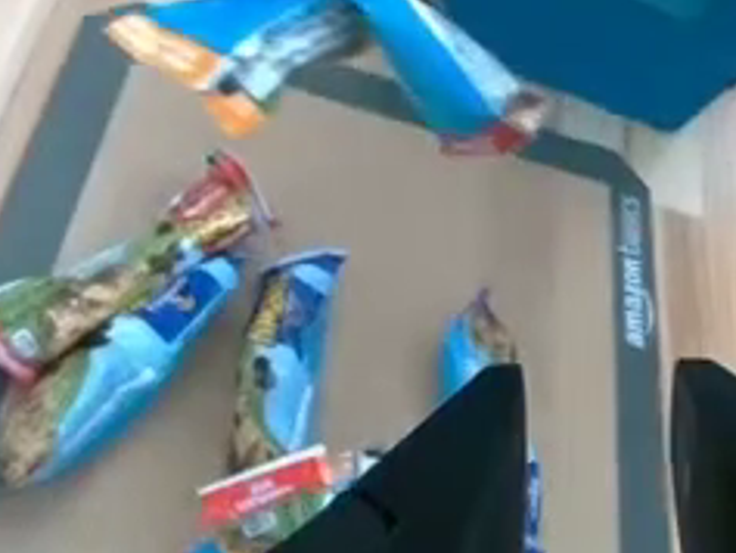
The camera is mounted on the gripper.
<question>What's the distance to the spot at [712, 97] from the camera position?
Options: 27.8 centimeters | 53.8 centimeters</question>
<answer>53.8 centimeters</answer>
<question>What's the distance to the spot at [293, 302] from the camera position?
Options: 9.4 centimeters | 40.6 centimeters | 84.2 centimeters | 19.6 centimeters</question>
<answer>40.6 centimeters</answer>
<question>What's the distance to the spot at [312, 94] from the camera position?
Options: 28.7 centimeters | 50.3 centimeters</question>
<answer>50.3 centimeters</answer>
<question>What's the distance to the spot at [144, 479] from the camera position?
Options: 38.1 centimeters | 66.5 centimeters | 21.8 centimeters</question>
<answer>38.1 centimeters</answer>
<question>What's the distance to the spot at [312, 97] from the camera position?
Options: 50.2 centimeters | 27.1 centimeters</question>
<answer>50.2 centimeters</answer>
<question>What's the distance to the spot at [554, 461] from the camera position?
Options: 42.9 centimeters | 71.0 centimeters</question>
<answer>42.9 centimeters</answer>
